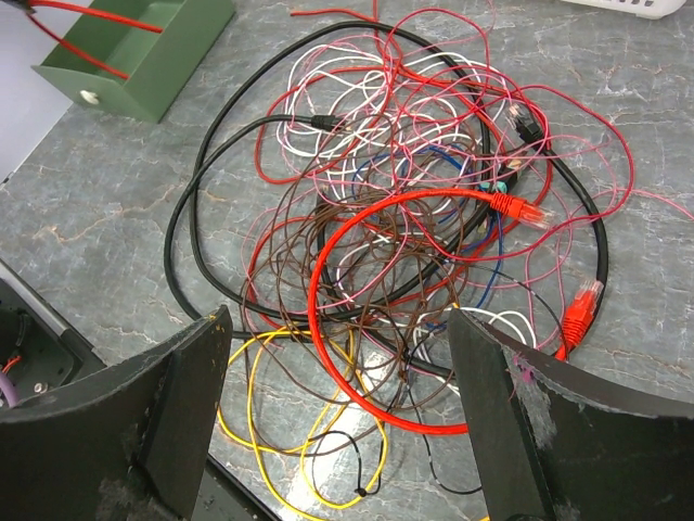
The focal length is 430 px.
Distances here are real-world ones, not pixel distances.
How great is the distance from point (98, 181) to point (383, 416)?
1.431ft

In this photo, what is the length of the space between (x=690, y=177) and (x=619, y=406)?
308 millimetres

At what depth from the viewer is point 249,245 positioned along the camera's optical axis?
15.20 inches

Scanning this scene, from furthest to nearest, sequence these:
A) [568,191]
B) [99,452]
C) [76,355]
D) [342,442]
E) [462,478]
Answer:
[76,355], [568,191], [342,442], [462,478], [99,452]

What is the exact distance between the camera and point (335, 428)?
11.68 inches

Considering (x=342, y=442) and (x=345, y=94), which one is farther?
(x=345, y=94)

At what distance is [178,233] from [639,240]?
390 millimetres

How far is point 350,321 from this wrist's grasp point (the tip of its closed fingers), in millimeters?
165

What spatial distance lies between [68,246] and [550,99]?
19.92 inches

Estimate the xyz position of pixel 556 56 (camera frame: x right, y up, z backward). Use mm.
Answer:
(183, 177, -363)

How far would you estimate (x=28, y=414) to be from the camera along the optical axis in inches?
2.50

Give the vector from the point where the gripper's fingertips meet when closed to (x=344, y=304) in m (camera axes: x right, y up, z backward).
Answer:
(0.001, -0.011, -0.170)

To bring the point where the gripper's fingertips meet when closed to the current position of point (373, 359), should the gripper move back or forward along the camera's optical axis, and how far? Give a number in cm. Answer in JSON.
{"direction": "forward", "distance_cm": 15.6}

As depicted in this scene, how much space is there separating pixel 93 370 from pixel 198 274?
129 millimetres

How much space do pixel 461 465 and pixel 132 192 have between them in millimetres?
424

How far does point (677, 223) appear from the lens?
28.0 cm

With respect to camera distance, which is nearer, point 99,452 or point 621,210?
point 99,452

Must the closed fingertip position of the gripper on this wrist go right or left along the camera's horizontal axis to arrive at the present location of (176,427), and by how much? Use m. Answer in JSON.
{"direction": "left", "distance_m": 0.038}

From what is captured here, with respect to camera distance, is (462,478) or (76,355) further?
(76,355)

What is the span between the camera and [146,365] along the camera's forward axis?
0.311 ft

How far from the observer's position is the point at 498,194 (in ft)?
0.98

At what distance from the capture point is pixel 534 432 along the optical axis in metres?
0.08

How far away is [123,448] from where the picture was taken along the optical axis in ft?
0.25

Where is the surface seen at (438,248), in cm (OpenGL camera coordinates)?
(6.6, 1.0, -30.0)

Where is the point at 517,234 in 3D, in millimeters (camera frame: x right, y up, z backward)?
(127, 20, -311)

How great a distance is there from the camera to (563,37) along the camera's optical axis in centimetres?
36.9

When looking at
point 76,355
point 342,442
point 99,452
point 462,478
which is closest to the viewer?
point 99,452
